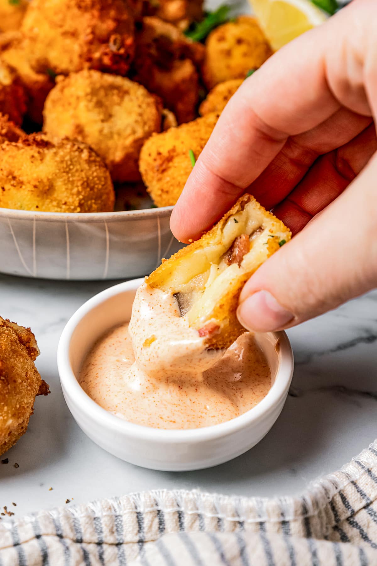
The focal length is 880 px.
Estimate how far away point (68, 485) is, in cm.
27.8
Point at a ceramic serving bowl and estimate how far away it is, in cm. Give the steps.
Pixel: (157, 438)
Edges: (57, 357), (263, 435)
Span in pixels = √((263 − 57)² + (435 − 357)²) = 220 px
Physical span ≈ 6.6 cm
Distance from the camera = focal length × physical span / span in pixels = 880 × 6.6 / 220 = 26.4 cm
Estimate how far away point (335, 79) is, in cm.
24.9
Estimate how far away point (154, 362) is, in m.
0.272
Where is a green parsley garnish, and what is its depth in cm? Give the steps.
Pixel: (208, 23)
Edges: (186, 36), (230, 8)
Span in pixels = √((230 − 186)² + (36 − 8)²) = 52 px
Physical span ≈ 2.8 cm
Distance from the camera = focal length × physical span / span in pixels = 880 × 2.8 / 52 = 47.4 cm
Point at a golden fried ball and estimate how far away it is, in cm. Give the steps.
Pixel: (104, 117)
Edges: (52, 89), (144, 141)
Span in pixels = √((144 − 52)² + (141 − 89)²) = 106 px
Physical span ≈ 4.6 cm
Distance from the camera = focal length × physical span / span in pixels = 880 × 4.6 / 106 = 38.2 cm
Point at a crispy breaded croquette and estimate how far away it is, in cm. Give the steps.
Pixel: (220, 269)
Edges: (188, 322), (262, 207)
Span in pixels = √((262 − 188)² + (322 − 207)²) = 137 px
Physical span ≈ 4.3 cm
Distance from the camera = focal length × physical span / span in pixels = 880 × 4.3 / 137 = 27.6 cm
